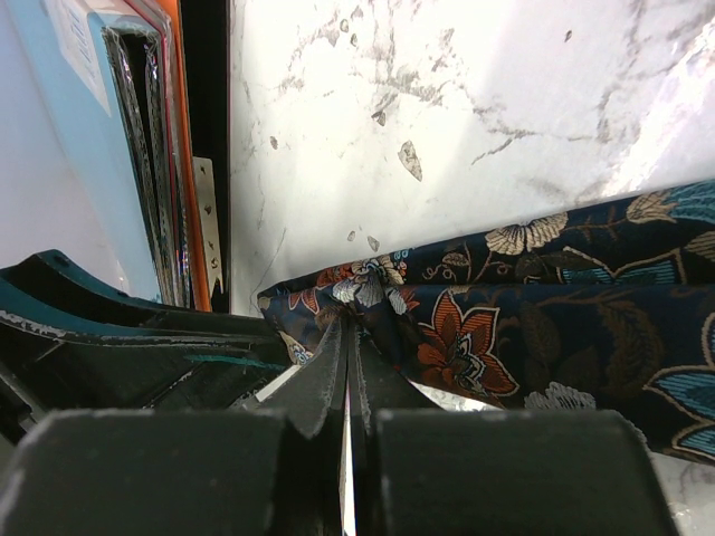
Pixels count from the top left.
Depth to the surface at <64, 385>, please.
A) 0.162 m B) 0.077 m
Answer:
A)
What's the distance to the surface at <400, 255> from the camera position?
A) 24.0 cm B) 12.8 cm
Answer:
B)
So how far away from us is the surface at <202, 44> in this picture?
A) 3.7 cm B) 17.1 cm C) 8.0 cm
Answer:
B)
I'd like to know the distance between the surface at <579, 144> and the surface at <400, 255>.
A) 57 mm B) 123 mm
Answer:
A)
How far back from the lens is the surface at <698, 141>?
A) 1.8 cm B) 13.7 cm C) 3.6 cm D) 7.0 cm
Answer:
D)
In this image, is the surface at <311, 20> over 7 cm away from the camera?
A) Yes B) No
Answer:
A)
